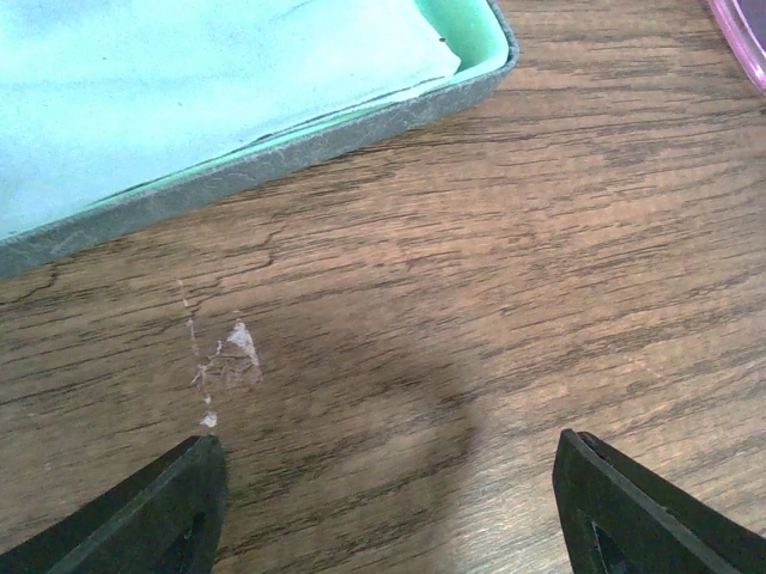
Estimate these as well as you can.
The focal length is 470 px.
fingertip-to-case near (239, 108) lateral offset = Left 4 cm.
the small pale scuff near (241, 337) L/R of the fingertips = Left.
Image up/down needed from the gripper's centerline for the small pale scuff near (241, 337) = Up.
axial distance tip to the small pale scuff near (241, 337) = 2 cm.
